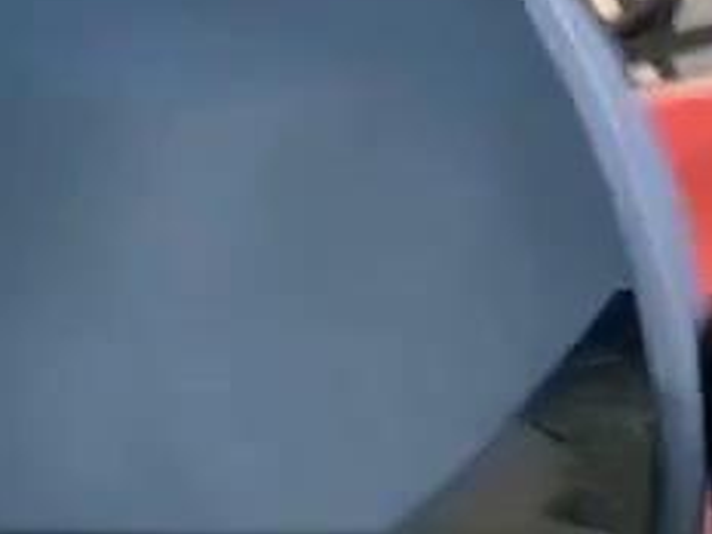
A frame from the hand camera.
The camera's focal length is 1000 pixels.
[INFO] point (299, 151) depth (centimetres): 14.9
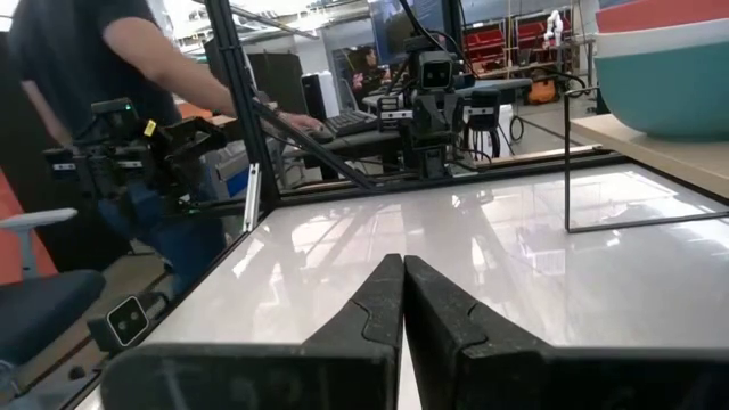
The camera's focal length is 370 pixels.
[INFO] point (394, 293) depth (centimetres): 7.7
